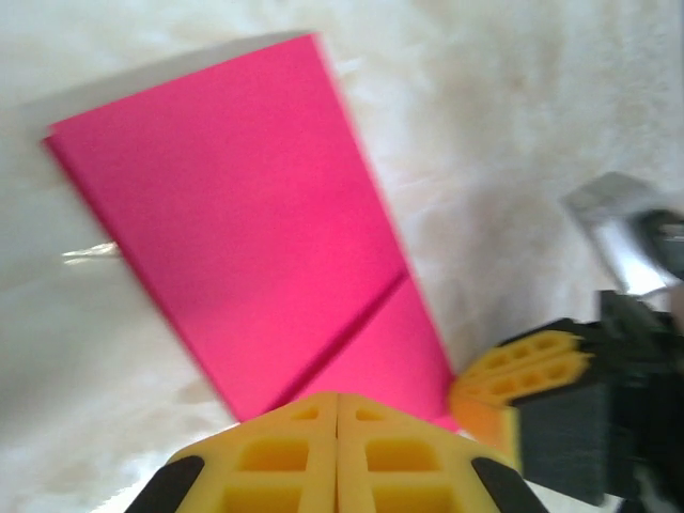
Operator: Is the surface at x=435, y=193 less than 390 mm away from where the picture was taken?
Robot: yes
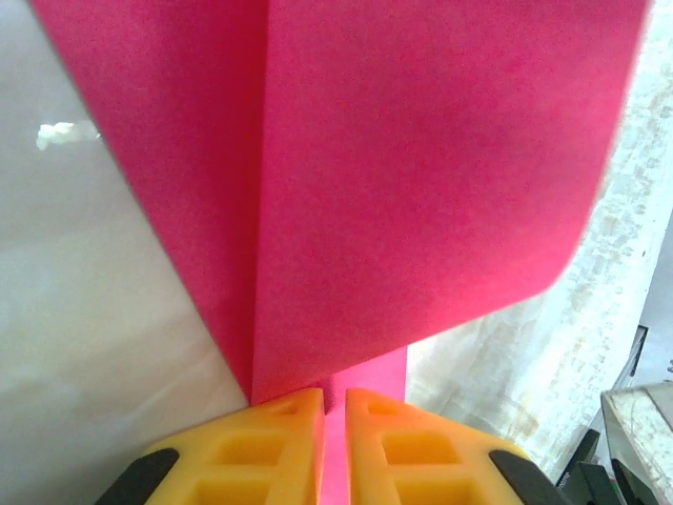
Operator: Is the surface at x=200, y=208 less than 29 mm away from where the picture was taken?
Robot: no
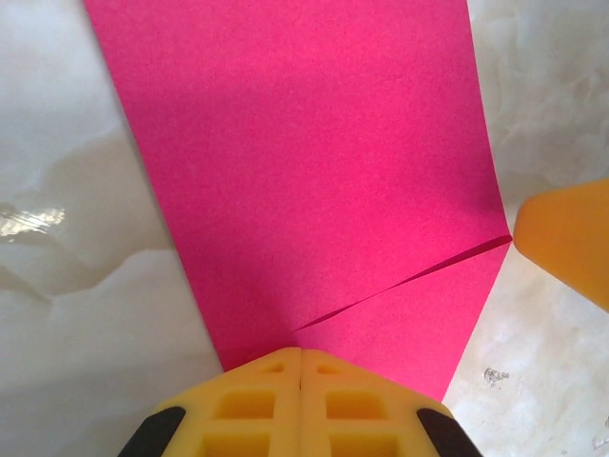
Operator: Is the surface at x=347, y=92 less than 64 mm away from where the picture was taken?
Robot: no
